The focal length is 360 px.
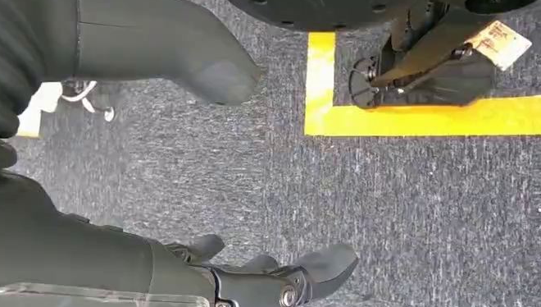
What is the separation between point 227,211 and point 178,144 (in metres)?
0.24

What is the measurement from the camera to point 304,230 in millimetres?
755

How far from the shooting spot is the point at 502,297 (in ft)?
1.87

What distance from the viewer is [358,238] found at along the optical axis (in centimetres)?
69.5

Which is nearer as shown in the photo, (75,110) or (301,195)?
(301,195)

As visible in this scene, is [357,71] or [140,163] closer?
[357,71]

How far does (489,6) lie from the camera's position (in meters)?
0.30

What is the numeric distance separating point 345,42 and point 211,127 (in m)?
0.39

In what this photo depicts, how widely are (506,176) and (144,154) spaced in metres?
0.88

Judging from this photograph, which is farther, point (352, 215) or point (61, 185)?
point (61, 185)

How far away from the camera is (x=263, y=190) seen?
0.81 m

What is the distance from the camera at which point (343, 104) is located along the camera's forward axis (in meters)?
0.72

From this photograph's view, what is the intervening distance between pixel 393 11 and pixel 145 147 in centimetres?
94.3

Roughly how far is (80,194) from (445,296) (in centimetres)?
112.5

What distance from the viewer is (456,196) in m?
0.61

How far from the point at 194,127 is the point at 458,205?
0.64 metres

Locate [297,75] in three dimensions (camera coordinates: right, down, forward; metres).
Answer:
(0.057, -0.168, 0.780)

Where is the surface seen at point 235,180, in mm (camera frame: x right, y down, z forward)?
(-85, 67, 857)

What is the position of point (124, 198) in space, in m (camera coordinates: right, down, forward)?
(-0.452, 0.138, 1.075)

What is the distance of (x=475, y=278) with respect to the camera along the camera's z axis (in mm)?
591

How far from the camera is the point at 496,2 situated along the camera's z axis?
0.29 m
